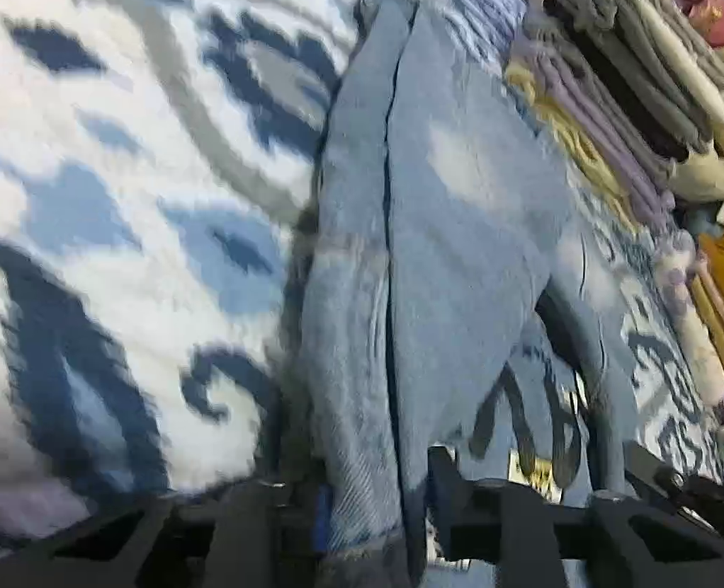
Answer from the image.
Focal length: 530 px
Identify whichever of the point at [212, 199] and the point at [431, 170] lies farther from the camera.
A. the point at [212, 199] B. the point at [431, 170]
B. the point at [431, 170]
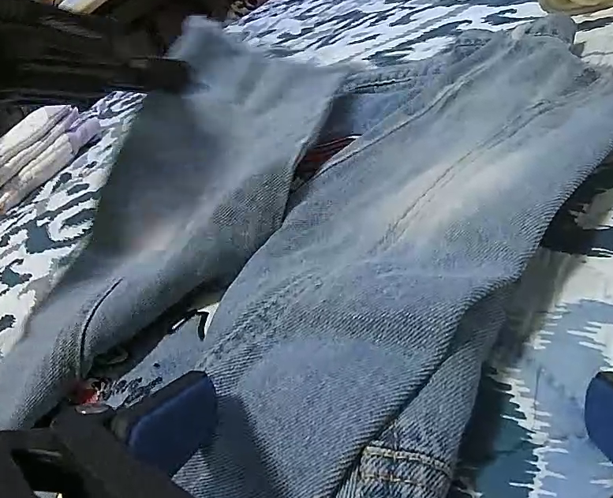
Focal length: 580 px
Identify whichever of the point at [293, 307] and the point at [390, 147] lies farther from the camera.
A. the point at [390, 147] B. the point at [293, 307]
A. the point at [390, 147]
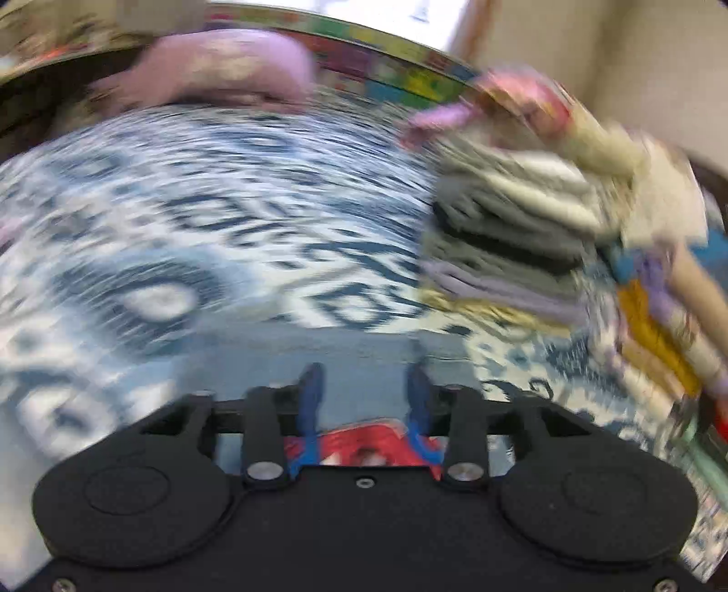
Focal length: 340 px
Identify whichever of the point at [332, 454] and the point at [251, 182] lies farther from the camera.
A. the point at [332, 454] B. the point at [251, 182]
B. the point at [251, 182]
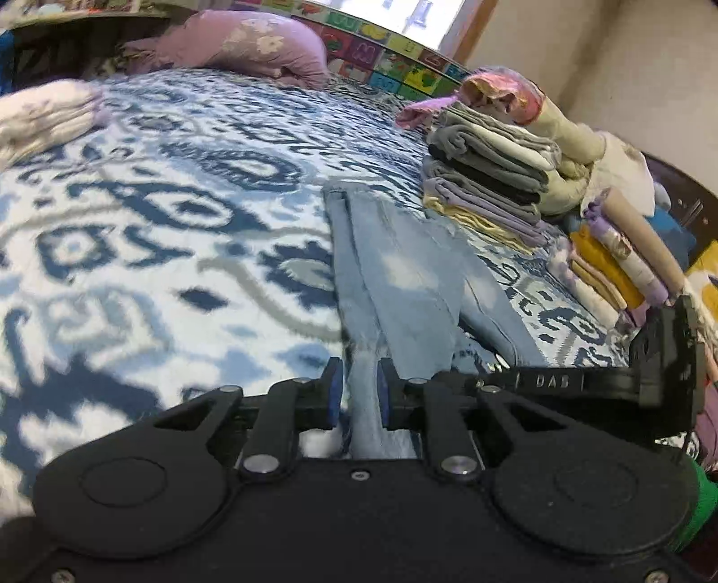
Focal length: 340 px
Identify whichever of the point at [286, 26] and the point at [430, 188] lies farther from the camera.
A. the point at [286, 26] B. the point at [430, 188]
A. the point at [286, 26]
